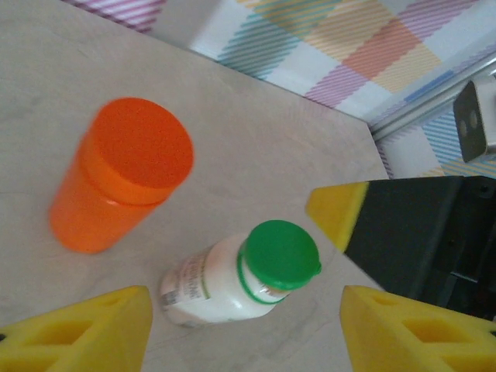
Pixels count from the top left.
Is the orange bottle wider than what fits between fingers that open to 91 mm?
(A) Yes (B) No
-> B
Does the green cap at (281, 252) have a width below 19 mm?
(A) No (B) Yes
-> A
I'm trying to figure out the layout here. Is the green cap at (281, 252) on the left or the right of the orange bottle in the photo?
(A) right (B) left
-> A
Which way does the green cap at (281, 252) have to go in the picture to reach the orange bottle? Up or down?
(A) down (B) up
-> B
